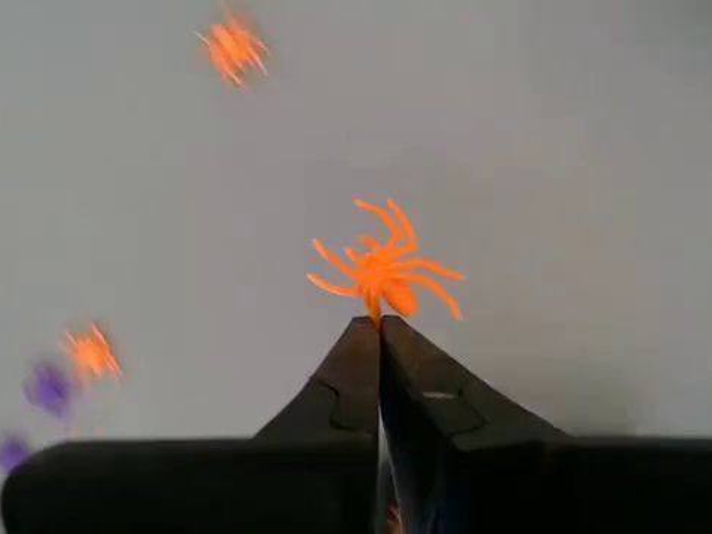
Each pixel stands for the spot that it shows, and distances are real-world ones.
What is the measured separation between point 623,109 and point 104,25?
0.824 feet

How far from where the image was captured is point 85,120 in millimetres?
233

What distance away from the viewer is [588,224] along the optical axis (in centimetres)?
24.2

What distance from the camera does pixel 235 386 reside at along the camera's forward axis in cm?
25.8

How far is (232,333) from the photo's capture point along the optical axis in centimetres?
25.3

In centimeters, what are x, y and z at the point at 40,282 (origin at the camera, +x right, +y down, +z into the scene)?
(-17.0, 0.8, 24.8)

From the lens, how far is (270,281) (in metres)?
0.248

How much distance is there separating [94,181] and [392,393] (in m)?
0.218

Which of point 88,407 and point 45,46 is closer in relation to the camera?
point 45,46

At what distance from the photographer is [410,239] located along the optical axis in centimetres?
24.4

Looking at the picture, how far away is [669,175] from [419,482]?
0.228m

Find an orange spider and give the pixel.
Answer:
(383, 273)

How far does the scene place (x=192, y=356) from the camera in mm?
255

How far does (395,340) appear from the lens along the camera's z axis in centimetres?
9.2

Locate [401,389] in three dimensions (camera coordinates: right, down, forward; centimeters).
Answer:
(0.7, 2.0, 8.0)

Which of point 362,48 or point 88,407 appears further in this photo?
point 88,407
